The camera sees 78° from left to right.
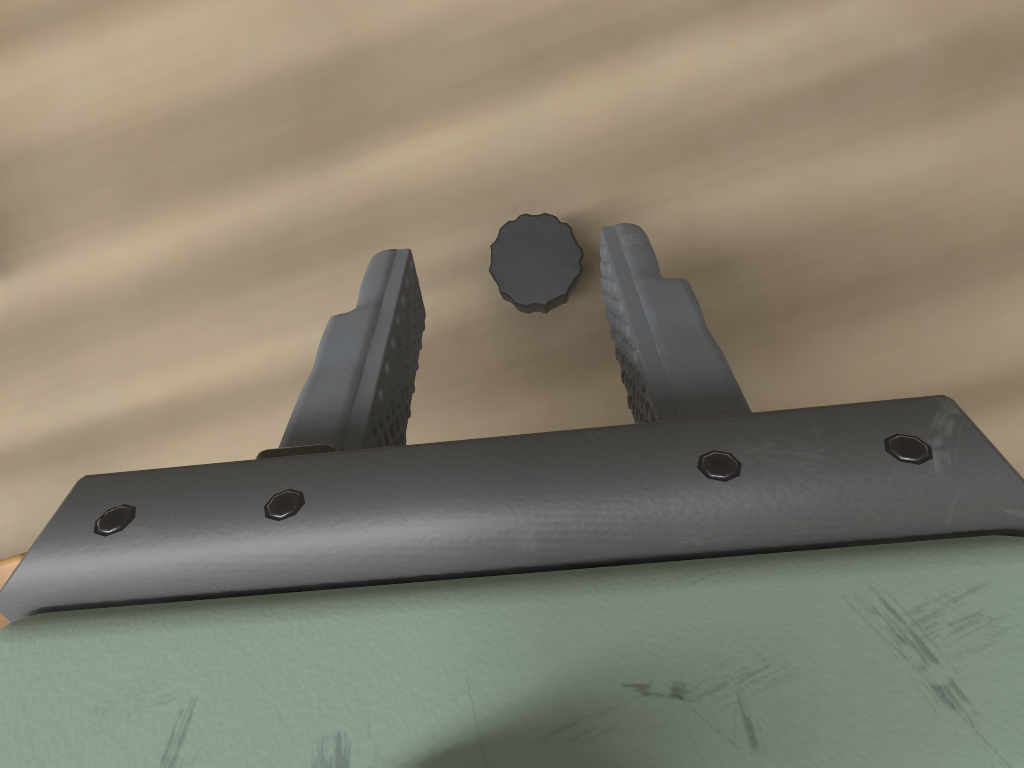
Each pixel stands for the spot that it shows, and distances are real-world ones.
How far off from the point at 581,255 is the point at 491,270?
0.026 meters

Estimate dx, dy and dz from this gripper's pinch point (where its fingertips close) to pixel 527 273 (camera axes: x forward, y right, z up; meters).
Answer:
(0.022, 0.005, 0.003)

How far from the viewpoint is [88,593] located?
67 millimetres

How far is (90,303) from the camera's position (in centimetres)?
22.7

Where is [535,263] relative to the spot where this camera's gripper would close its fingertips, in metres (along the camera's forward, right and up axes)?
(0.022, 0.007, 0.006)

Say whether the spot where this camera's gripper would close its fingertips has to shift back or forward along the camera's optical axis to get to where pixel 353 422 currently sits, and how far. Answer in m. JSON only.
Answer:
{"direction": "back", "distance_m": 0.056}

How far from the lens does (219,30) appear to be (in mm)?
225

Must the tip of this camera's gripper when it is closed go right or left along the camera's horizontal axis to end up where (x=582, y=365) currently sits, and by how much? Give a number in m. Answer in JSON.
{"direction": "right", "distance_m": 0.024}

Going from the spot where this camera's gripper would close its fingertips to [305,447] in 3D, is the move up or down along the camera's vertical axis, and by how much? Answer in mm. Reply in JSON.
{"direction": "down", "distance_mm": 38}

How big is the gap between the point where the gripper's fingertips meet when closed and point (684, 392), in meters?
0.073

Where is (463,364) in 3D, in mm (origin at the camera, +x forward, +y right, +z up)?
(216, -17, 7)

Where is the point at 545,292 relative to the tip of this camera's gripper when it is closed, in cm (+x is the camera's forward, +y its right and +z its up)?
(2.1, 1.0, -0.2)

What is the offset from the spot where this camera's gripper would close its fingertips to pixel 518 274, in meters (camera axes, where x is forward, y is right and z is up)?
(0.022, 0.003, 0.003)

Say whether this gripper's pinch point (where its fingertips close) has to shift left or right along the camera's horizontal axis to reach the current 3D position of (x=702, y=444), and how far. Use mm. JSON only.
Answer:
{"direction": "right", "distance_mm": 23}

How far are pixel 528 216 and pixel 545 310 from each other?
0.028 metres

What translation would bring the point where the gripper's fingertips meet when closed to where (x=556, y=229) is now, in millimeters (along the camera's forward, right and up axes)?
(21, 14, 16)

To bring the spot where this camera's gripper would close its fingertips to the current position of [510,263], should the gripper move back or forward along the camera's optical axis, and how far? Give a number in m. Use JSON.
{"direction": "forward", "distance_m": 0.022}

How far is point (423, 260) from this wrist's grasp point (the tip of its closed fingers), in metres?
0.066

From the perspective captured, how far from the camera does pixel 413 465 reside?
0.252 feet
